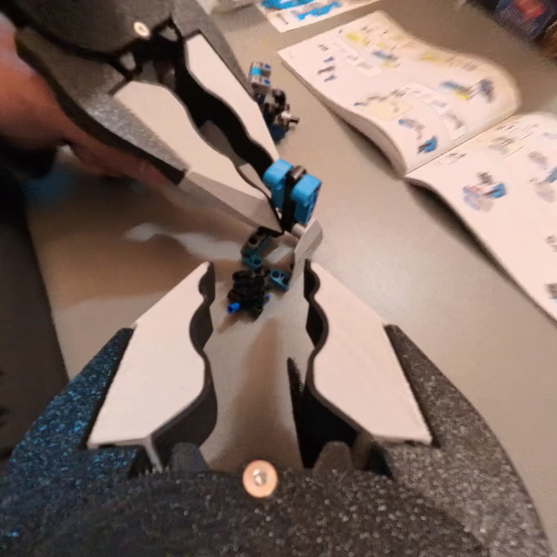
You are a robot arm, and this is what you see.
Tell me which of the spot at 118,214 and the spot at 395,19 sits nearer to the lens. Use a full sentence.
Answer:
Comparing how far the spot at 118,214 and the spot at 395,19 are from the camera, the nearer is the spot at 118,214.
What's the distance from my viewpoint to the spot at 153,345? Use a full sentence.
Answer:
The distance from the camera to the spot at 153,345 is 8.2 centimetres.
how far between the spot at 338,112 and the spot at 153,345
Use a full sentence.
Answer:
The spot at 153,345 lies at a distance from the spot at 338,112 of about 26.1 centimetres.
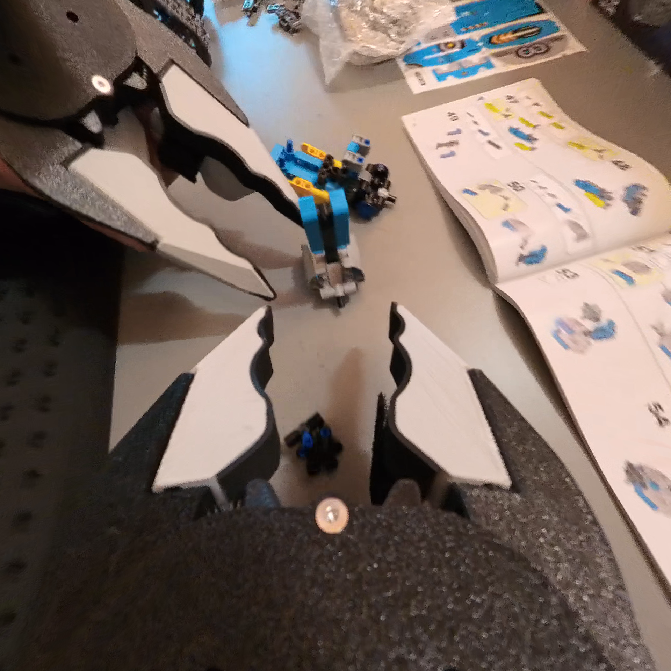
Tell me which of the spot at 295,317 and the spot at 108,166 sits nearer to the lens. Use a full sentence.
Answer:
Comparing how far the spot at 295,317 and the spot at 108,166 are from the camera, the nearer is the spot at 108,166.
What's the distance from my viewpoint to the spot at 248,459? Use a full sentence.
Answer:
The distance from the camera to the spot at 248,459 is 6.6 centimetres.
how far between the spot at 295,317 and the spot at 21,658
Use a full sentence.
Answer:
The spot at 21,658 lies at a distance from the spot at 295,317 of about 21.5 centimetres.
